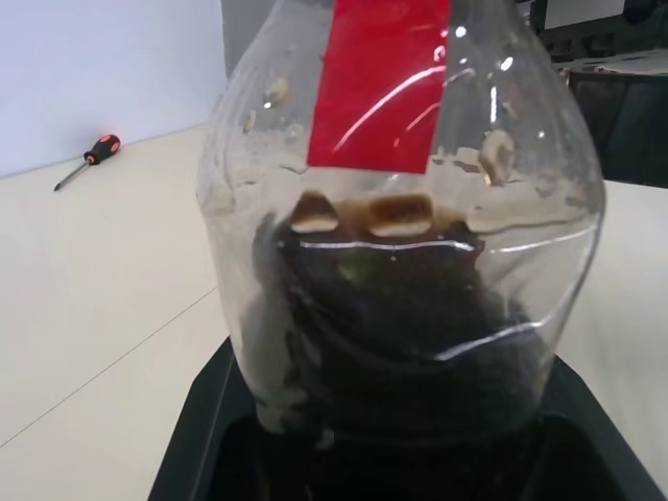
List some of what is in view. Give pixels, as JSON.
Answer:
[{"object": "drink", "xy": [402, 344]}]

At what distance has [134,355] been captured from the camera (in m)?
0.250

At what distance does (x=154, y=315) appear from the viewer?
28.1 centimetres

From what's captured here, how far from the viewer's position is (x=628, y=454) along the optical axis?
72 millimetres

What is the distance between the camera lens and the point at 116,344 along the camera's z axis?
256 mm

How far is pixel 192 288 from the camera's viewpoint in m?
0.307

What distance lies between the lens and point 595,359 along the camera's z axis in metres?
0.233

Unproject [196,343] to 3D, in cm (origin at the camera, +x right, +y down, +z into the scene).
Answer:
(-8.8, 5.8, 26.0)

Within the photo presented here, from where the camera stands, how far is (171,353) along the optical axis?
0.252 m

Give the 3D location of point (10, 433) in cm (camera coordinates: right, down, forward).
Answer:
(-16.1, 9.0, 20.1)

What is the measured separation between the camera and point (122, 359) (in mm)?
246
